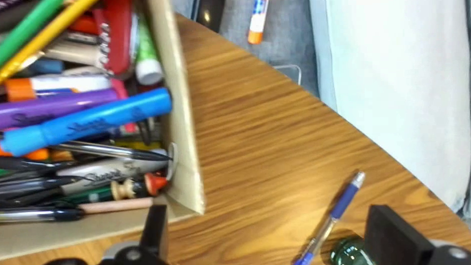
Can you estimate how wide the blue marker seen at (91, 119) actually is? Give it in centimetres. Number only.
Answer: 2
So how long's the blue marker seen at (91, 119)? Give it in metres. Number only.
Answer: 0.12
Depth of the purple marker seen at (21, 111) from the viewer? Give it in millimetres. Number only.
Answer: 250
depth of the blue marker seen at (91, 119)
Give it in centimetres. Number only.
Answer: 26
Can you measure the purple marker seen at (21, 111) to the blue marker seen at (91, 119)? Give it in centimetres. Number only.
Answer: 5
